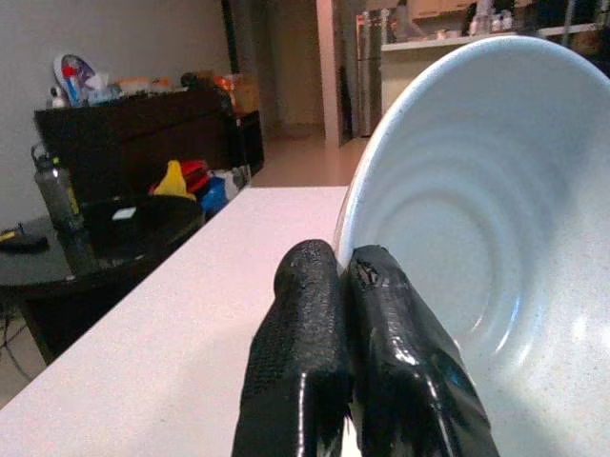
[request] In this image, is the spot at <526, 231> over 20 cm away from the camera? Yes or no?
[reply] no
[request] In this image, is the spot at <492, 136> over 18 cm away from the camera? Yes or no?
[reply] no
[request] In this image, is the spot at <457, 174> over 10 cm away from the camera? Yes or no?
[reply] yes
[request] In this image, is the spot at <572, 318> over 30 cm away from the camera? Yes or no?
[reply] no
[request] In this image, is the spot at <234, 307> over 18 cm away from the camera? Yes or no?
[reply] yes
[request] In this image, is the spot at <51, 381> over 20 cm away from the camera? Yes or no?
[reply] yes
